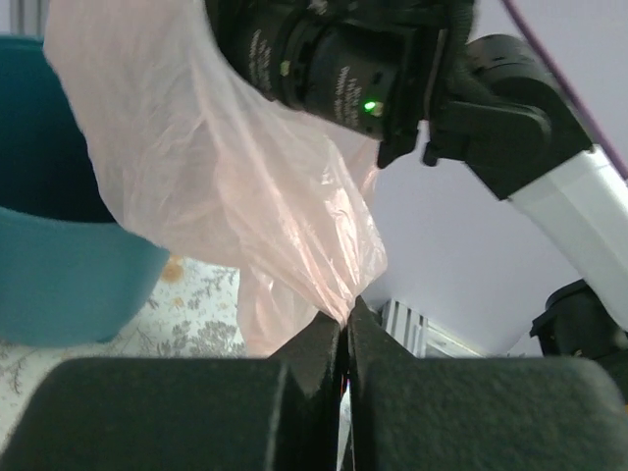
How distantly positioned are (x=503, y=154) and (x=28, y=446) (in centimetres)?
21.5

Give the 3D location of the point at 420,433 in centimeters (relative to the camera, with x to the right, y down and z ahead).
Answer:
(0.8, 1.5, 3.1)

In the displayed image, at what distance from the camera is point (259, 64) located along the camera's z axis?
0.768 feet

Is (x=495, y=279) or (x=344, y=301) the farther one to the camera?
(x=495, y=279)

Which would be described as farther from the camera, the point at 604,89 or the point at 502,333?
the point at 502,333

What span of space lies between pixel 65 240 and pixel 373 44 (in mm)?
274

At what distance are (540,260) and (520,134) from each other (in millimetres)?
575

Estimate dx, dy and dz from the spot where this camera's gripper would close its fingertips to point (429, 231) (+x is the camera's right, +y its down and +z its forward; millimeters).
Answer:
(187, -28, 562)

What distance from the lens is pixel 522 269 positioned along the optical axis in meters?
0.706

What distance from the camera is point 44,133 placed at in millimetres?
481

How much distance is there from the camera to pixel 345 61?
21.2 centimetres

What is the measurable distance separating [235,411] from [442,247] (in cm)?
72.9

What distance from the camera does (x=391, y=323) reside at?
78.9 centimetres

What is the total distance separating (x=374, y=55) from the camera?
0.672 feet

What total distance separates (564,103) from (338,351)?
0.590 ft

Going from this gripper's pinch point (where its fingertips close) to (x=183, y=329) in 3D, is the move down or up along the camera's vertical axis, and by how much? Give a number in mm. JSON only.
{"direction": "down", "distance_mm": 111}

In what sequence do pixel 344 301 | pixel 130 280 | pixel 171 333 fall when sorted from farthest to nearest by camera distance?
pixel 171 333 → pixel 130 280 → pixel 344 301

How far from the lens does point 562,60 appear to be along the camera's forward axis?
1.621 ft

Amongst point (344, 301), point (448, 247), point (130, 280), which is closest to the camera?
point (344, 301)

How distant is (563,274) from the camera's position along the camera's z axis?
0.688 metres

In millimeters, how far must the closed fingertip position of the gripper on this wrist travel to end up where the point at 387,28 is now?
128

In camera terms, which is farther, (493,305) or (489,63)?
(493,305)

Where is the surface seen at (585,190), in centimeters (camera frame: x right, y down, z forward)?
(15.3, -2.5, 22.4)

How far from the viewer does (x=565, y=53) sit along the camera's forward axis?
0.490 metres

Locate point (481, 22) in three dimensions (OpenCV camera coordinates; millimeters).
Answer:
(203, -259, 495)

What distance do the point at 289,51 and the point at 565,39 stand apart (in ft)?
1.413

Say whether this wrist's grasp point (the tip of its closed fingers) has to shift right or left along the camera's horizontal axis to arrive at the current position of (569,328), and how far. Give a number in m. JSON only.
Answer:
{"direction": "right", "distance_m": 0.211}
